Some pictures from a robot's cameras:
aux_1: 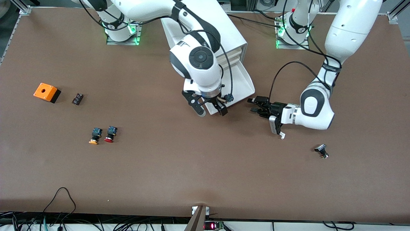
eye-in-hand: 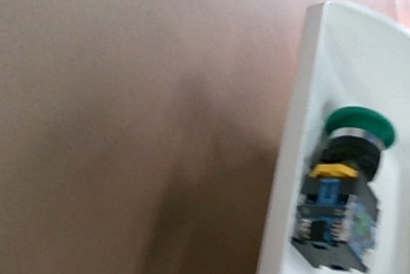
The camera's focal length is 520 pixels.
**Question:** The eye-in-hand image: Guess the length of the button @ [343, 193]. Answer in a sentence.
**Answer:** The maximum extent of the button @ [343, 193] is roughly 8.3cm.

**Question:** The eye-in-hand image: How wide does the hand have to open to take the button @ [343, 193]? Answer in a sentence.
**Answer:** A grasp on the button @ [343, 193] requires a jaw opening of about 3.6cm.

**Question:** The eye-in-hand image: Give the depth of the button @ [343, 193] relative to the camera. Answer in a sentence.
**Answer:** Along the camera's viewing axis, the button @ [343, 193] is 23.2cm out.

